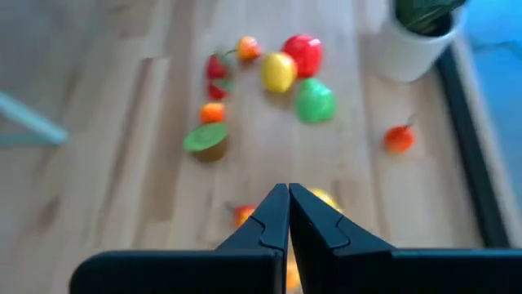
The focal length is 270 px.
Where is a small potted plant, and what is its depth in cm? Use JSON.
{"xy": [413, 37], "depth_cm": 27.1}
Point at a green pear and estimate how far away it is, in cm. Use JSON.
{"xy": [316, 106], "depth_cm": 31.5}
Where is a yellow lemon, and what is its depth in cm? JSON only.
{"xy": [278, 68], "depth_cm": 31.7}
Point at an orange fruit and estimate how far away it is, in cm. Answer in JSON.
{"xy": [213, 109], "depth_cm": 31.4}
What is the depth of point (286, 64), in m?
0.32
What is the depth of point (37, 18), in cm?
43.9
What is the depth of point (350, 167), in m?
0.30
